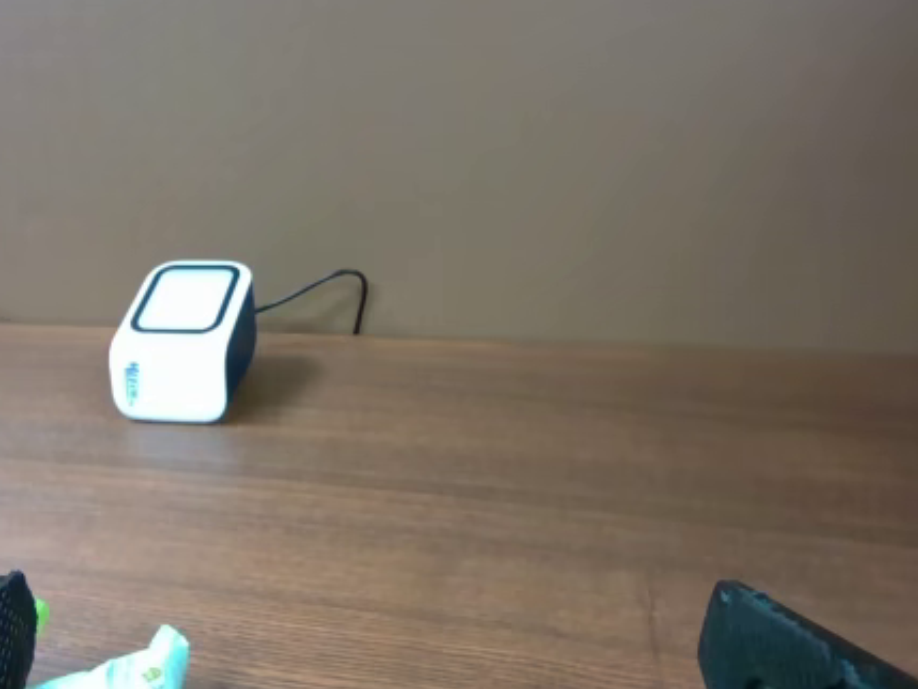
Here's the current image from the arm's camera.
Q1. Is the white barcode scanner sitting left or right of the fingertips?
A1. left

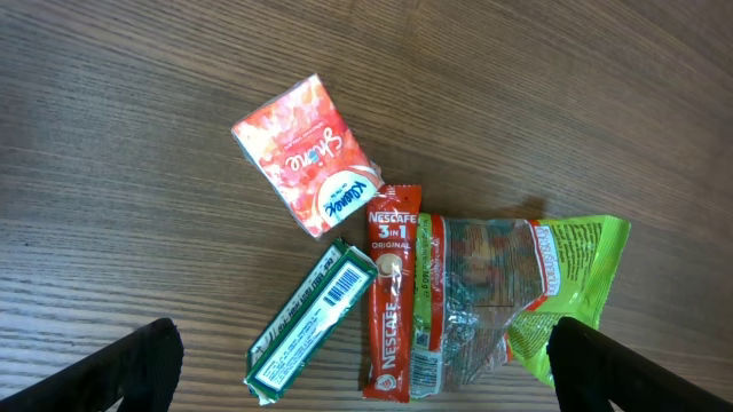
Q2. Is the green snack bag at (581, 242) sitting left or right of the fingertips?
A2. right

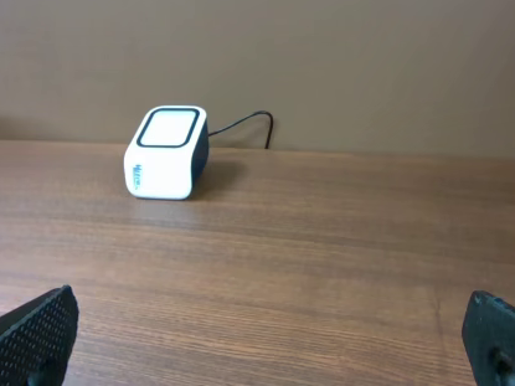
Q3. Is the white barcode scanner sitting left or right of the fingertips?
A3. left

